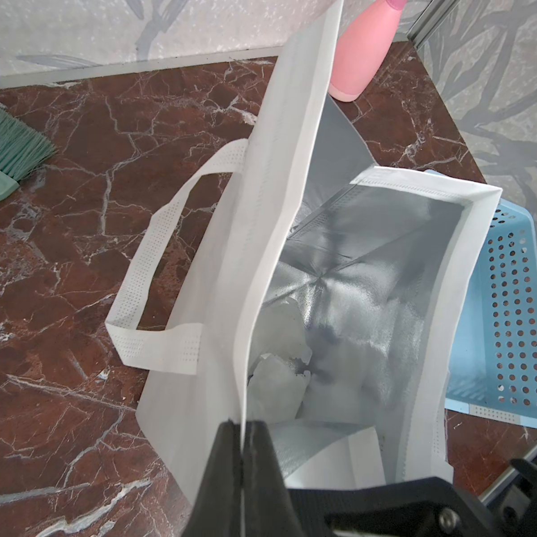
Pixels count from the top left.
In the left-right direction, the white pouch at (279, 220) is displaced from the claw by 1.3 centimetres right.
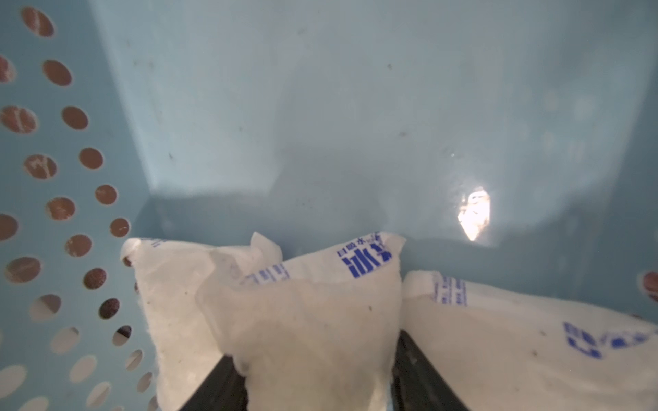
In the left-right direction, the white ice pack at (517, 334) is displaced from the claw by 7.1 centimetres right.
